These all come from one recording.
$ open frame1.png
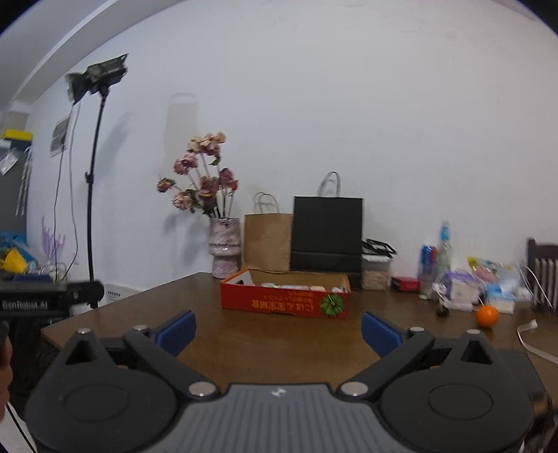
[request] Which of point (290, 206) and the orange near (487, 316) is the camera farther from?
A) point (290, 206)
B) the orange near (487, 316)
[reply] A) point (290, 206)
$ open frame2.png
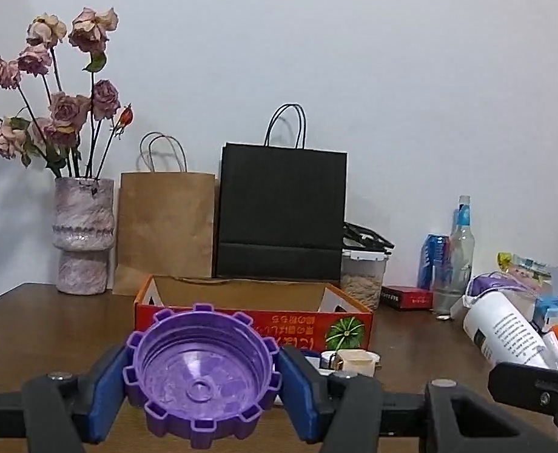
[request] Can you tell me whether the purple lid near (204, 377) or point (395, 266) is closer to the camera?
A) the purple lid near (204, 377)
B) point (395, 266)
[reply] A) the purple lid near (204, 377)
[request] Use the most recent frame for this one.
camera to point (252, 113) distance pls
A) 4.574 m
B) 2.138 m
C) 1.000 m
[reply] C) 1.000 m
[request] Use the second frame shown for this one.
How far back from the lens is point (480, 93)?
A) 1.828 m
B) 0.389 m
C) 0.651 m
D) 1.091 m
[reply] D) 1.091 m
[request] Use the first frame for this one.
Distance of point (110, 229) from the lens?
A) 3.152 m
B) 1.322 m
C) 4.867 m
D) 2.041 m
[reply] B) 1.322 m
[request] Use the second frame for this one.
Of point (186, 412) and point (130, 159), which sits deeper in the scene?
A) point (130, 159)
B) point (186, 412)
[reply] A) point (130, 159)
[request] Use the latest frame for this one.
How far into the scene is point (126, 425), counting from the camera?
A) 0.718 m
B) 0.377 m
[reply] B) 0.377 m
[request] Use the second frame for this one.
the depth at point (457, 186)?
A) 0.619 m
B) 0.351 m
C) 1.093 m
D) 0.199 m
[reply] C) 1.093 m
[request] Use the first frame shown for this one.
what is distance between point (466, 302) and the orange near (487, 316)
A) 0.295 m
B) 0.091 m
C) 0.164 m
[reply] C) 0.164 m
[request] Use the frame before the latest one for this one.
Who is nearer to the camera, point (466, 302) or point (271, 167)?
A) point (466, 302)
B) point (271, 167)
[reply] A) point (466, 302)
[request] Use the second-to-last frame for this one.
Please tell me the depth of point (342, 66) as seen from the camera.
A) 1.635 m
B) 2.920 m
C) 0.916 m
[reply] C) 0.916 m
